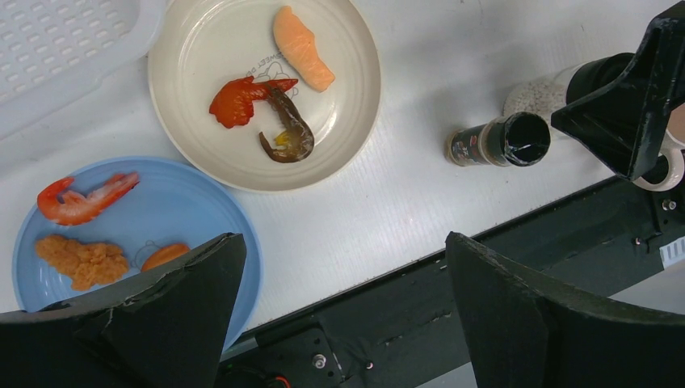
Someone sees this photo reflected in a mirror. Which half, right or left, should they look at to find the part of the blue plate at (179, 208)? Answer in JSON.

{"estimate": "right"}

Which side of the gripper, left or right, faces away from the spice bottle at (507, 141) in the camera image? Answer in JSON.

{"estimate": "left"}

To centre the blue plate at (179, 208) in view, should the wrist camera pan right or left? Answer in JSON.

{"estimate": "left"}

